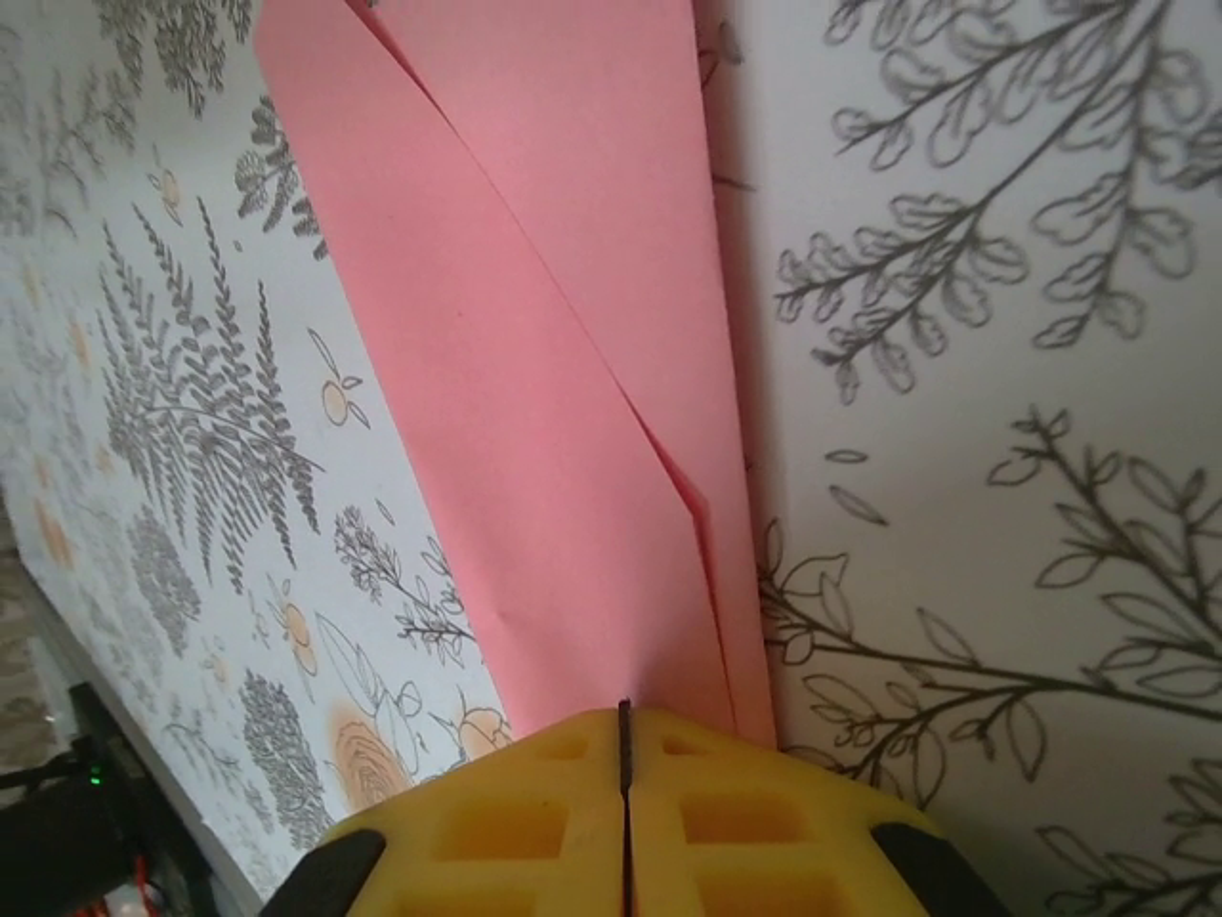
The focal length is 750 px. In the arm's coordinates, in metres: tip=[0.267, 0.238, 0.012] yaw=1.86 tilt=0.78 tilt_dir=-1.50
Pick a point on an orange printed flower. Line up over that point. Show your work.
Orange printed flower: pixel (371, 772)
Going straight down, the gripper lands at: (639, 732)
Gap right in the image ~ -0.080 m
Gap up in the image ~ -0.050 m
Image right, in the arm's axes = (cos(yaw), sin(yaw)) = (cos(1.86), sin(1.86)) = (-0.285, 0.958)
Image up, in the arm's axes = (-sin(yaw), cos(yaw)) = (-0.958, -0.285)
Move = gap right * image right + gap up * image up = -0.080 * (-0.285, 0.958) + (-0.050) * (-0.958, -0.285) = (0.071, -0.062) m
New position = tip + move = (0.267, 0.238) + (0.071, -0.062) = (0.338, 0.176) m
Length of the move = sqrt(0.071**2 + (-0.062)**2) = 0.094 m
Lined up to begin with (within 0.02 m)? 0.094 >= 0.02, so no
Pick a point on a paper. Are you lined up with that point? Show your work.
Paper: pixel (531, 281)
Going straight down, the gripper lands at: (639, 732)
Gap right in the image ~ -0.014 m
Gap up in the image ~ 0.056 m
Image right, in the arm's axes = (cos(yaw), sin(yaw)) = (cos(1.86), sin(1.86)) = (-0.285, 0.958)
Image up, in the arm's axes = (-sin(yaw), cos(yaw)) = (-0.958, -0.285)
Move = gap right * image right + gap up * image up = -0.014 * (-0.285, 0.958) + 0.056 * (-0.958, -0.285) = (-0.050, -0.029) m
New position = tip + move = (0.267, 0.238) + (-0.050, -0.029) = (0.217, 0.209) m
Length of the move = sqrt((-0.050)**2 + (-0.029)**2) = 0.058 m
Lined up (within 0.02 m)? 0.058 >= 0.02, so no
